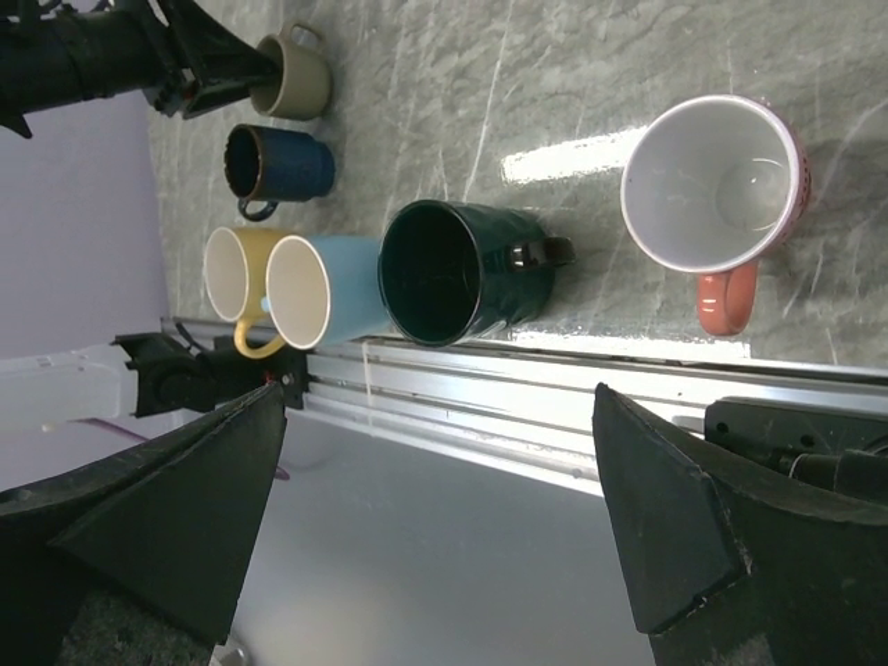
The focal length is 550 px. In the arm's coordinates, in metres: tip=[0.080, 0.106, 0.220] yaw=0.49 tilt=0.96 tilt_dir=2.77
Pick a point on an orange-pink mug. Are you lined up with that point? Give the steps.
Orange-pink mug: at (715, 188)
Going straight down, the gripper lands at: (711, 306)
Gap right in the picture ≈ 0.000 m
Gap up in the picture ≈ 0.064 m
Picture right, in the arm's axes = (cos(yaw), sin(yaw)) = (cos(0.49), sin(0.49)) = (0.882, 0.471)
Picture up, in the arm's axes = (-sin(yaw), cos(yaw)) = (-0.471, 0.882)
Move = gap right * picture right + gap up * picture up = 0.000 * (0.882, 0.471) + 0.064 * (-0.471, 0.882) = (-0.030, 0.056) m
Target = tip + move = (0.080, 0.106) + (-0.030, 0.056) = (0.050, 0.162) m
Distance to move = sqrt((-0.030)^2 + 0.056^2) = 0.064 m
Lined up (within 0.02 m)? 0.064 >= 0.02, so no
